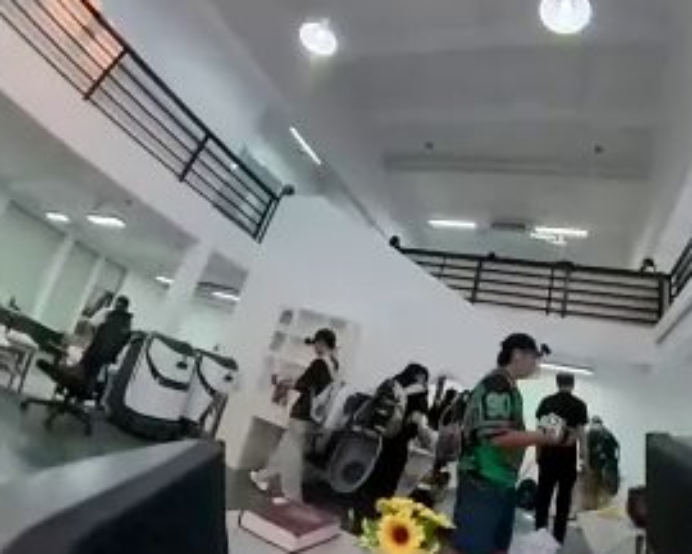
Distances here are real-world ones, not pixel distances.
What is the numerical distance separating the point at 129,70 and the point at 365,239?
3524mm

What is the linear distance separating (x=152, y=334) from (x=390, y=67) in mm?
4910

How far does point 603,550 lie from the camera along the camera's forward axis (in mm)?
1492

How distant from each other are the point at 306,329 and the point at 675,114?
5.895m

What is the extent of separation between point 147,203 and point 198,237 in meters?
0.791

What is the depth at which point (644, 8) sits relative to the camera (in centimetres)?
307.3

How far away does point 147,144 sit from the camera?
180.15 inches

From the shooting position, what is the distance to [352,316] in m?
4.607

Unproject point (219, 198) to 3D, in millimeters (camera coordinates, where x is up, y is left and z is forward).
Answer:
(1062, 1778, 5394)

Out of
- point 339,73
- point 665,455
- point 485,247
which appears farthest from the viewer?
point 485,247

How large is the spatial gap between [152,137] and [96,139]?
0.671 m

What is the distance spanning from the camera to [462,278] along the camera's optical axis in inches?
230.47

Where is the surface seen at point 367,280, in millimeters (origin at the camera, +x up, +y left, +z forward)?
(-47, -259, 4723)

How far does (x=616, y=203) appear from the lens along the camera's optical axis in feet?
19.171

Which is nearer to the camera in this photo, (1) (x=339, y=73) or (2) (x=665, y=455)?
(2) (x=665, y=455)

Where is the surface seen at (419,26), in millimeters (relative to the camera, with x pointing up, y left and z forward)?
(3481, -874, 4721)

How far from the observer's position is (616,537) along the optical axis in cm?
147.1

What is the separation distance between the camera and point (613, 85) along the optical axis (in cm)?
417.3

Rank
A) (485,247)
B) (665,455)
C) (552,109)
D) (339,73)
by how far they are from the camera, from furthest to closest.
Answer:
(485,247) → (339,73) → (552,109) → (665,455)

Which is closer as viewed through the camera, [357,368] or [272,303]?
[357,368]

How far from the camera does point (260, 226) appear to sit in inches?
230.39

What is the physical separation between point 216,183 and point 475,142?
428.6 cm

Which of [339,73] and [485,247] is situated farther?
[485,247]
